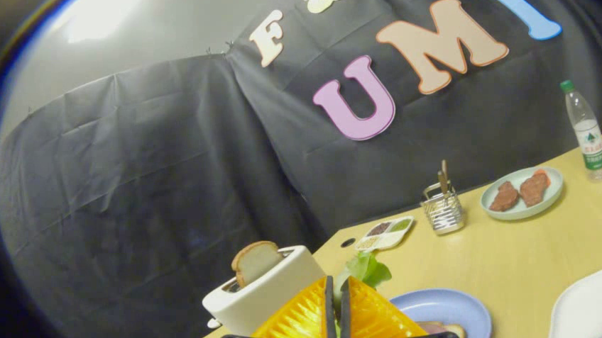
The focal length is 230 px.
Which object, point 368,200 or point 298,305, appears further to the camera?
point 368,200

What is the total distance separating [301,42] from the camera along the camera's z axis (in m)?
0.962

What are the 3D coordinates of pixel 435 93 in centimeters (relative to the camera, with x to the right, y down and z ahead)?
(44.1, -31.2, 66.1)

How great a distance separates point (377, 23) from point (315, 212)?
1028mm

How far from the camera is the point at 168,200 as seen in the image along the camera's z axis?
82.6 cm

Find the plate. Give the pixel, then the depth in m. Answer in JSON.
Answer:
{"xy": [449, 310], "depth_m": 0.207}

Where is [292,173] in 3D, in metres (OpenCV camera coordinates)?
(-0.045, 0.027, 1.156)

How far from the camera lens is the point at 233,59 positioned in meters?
1.309

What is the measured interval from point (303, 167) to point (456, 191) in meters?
0.691

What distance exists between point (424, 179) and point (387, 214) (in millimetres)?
238

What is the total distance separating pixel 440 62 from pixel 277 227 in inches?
39.56

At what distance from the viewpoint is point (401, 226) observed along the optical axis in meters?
0.617

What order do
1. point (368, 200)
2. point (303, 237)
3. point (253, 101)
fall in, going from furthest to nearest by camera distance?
point (253, 101)
point (303, 237)
point (368, 200)

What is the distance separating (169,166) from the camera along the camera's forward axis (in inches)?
34.92

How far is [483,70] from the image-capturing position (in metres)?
0.517

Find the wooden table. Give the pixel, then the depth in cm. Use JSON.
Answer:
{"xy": [520, 265], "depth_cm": 20.0}

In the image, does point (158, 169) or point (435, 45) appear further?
point (158, 169)

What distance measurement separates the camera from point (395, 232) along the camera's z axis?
23.59 inches

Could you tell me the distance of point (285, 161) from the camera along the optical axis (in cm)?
115.9
